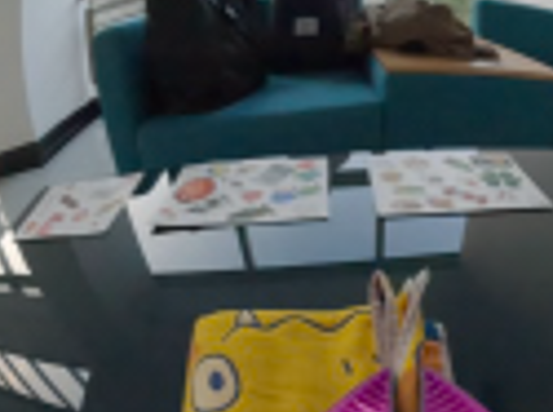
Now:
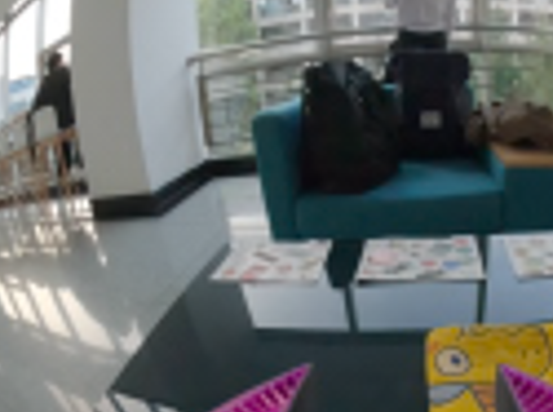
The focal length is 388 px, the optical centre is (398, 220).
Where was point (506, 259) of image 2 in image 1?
[367, 187]
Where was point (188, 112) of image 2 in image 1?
[75, 50]
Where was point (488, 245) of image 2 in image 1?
[342, 169]
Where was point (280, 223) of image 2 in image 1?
[122, 155]
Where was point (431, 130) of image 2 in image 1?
[305, 38]
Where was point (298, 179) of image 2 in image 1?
[141, 100]
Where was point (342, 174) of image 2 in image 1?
[188, 90]
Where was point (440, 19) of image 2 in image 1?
out of view
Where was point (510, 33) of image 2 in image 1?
out of view
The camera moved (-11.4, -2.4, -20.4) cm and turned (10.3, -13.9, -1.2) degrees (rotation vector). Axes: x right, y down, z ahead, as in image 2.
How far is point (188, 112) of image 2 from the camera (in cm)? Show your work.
In image 1: (75, 50)
Lens distortion: too large to triangulate
Estimated depth ≈ 279.1 cm
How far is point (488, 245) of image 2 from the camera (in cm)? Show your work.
In image 1: (342, 169)
Lens distortion: small
With the camera's turn undone = (342, 169) rotated by (-10.3, 13.9, 1.2) degrees = (437, 239)
Disparity in x = 437 − 488 = -51 px
Pixels from centre = 437 − 398 = 39 px
Depth = (focal length × move right − pixels from centre × move ahead) / disparity = (388 × (-11.4) − 39 × (-20.4)) / (-51) = (-4423.2 − (-795.6)) / (-51) = -3627.6 / (-51) = 71.1 cm
